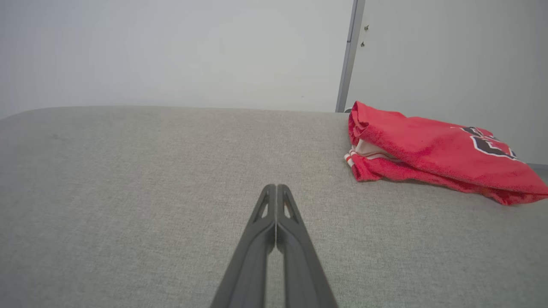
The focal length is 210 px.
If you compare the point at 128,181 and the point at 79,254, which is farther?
the point at 128,181

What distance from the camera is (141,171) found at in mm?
266

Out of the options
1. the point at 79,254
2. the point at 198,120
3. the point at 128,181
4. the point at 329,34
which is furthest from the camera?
the point at 329,34

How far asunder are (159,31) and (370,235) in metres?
0.643

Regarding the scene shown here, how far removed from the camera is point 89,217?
0.217 m

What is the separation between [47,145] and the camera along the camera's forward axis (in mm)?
339

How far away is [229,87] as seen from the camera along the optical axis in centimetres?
60.5

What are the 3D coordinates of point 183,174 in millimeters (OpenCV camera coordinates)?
(-112, 26, 261)

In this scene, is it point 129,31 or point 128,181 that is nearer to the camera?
point 128,181

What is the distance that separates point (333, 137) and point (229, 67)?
0.389 meters

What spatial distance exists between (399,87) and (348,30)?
258 mm

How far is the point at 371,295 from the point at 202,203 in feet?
0.574

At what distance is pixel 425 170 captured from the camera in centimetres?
23.1

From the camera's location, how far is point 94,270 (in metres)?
0.179

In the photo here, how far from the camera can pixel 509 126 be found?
0.645 meters

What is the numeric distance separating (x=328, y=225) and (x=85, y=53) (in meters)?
0.776

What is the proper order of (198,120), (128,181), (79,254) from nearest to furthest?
(79,254) < (128,181) < (198,120)

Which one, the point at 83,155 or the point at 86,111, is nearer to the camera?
the point at 83,155

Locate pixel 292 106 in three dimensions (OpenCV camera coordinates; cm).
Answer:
(5.6, -13.7, 62.0)

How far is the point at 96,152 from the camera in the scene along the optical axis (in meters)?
0.308

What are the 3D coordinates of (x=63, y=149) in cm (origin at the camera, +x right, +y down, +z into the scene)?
(-33.1, -0.5, 32.0)

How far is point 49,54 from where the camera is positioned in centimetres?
58.1

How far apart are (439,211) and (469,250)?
1.68 inches
